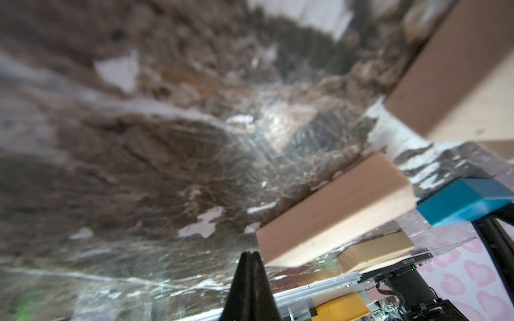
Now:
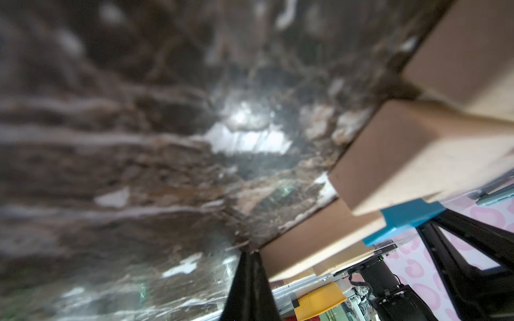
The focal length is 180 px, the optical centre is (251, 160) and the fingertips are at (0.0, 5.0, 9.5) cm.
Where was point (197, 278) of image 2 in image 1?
[215, 248]
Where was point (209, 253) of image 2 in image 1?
[230, 211]
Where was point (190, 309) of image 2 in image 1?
[205, 295]
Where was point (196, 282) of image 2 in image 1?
[214, 254]
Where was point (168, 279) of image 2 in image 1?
[184, 241]
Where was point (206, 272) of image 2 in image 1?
[225, 241]
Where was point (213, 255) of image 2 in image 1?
[234, 216]
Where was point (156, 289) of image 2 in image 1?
[170, 253]
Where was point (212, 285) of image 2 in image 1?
[229, 263]
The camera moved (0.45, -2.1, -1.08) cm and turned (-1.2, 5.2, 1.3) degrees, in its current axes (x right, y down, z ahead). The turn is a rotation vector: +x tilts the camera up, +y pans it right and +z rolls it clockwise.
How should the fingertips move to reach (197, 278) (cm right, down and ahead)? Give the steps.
Same point in image 1: (215, 248)
Lens distortion: small, but non-square pixels can throw off triangulation
Depth ~ 9.6 cm
Right of the camera ~ -2.9 cm
Down from the camera ~ 5.9 cm
Offset = (right, down, depth) - fingertips = (-2.9, 5.9, 9.6) - (0.0, 5.0, 9.5) = (-2.9, 0.9, 0.1) cm
Between the fingers? maybe
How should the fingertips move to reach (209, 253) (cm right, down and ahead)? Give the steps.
Same point in image 1: (230, 211)
Lens distortion: small, but non-square pixels can throw off triangulation
Depth ~ 7.7 cm
Right of the camera ~ -1.8 cm
Down from the camera ~ 3.7 cm
Offset = (right, down, depth) - fingertips = (-1.8, 3.7, 7.7) - (0.0, 5.0, 9.5) = (-1.8, -1.3, -1.8) cm
Between the fingers? no
